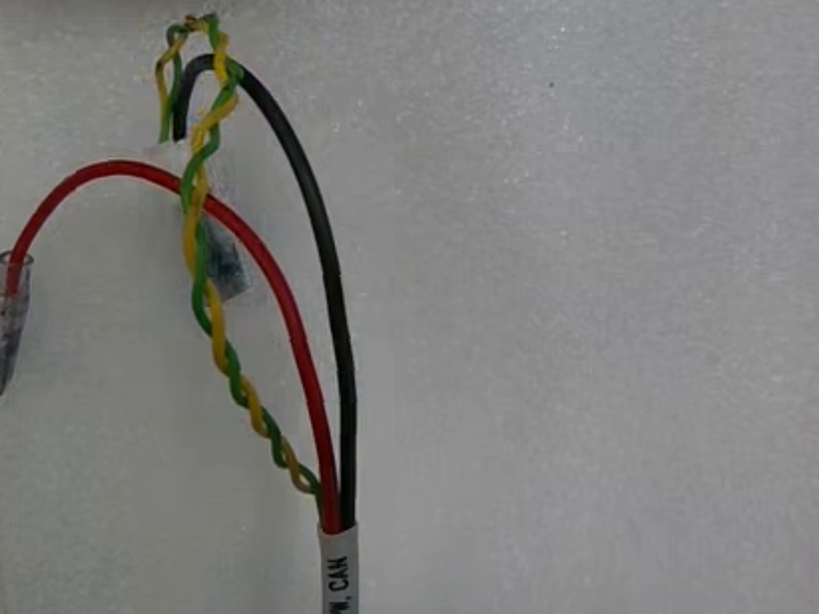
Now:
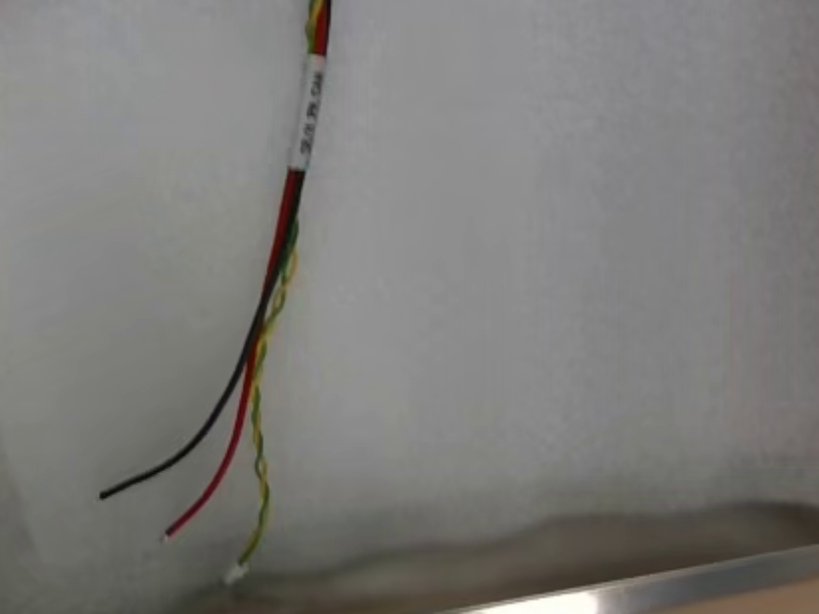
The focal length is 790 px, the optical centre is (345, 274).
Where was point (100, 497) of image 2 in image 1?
out of view
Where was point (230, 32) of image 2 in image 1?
[413, 418]
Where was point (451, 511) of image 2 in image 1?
out of view
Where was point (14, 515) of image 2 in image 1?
out of view
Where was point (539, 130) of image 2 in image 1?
[783, 544]
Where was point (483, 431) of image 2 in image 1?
out of view
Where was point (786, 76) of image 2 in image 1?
out of view
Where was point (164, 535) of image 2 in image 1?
out of view
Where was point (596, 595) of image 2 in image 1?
out of view
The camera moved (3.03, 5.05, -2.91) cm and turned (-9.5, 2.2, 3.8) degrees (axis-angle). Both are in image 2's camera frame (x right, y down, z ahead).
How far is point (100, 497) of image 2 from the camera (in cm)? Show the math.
Same point in image 1: out of view, so can't triangulate
Depth: about 19.9 cm
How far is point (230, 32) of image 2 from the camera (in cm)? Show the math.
Same point in image 1: (413, 418)
Lens distortion: small
Corrected for the turn = (413, 418) rotated by (9.5, -2.2, -3.8) degrees = (387, 282)
Parallax in y = 282 - 32 = 250 px
Pixels from centre = 282 - 274 = 8 px
Depth = (focal length * move down - pixels from centre * move ahead) / parallax = (790 * 5.05 - 8 * (-2.91)) / 250 = (3989.5 - (-23.28)) / 250 = 4012.78 / 250 = 16.1 cm
